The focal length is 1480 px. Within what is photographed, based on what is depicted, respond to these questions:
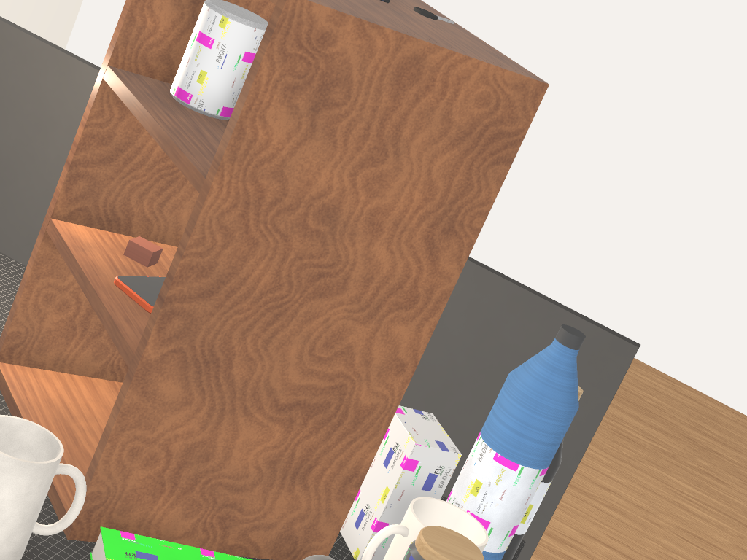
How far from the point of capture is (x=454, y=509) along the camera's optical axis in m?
1.599

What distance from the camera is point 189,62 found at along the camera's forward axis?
1542 mm

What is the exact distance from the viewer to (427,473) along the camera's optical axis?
1602 millimetres

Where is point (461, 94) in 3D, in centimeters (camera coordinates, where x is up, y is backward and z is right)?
(17.5, -139.4, 8.3)

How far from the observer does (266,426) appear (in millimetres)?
1474

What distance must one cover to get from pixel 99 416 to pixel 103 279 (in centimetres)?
20.7

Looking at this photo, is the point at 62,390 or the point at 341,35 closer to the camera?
the point at 341,35

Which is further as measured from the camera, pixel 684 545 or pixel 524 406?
pixel 684 545

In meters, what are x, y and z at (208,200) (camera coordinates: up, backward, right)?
(0.071, -1.328, -0.148)

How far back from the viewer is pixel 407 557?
1.455 metres

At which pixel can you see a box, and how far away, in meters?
(400, 477), 1.593 meters

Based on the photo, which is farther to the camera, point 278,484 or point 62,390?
point 62,390

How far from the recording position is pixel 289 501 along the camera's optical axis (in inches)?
60.31

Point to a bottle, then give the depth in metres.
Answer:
(520,440), 1.652 metres

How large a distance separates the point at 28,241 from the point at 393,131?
1011 mm

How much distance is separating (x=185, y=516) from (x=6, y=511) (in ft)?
0.719

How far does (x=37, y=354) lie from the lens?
5.579 feet

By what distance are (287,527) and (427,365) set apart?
56.7cm

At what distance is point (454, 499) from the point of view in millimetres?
1705
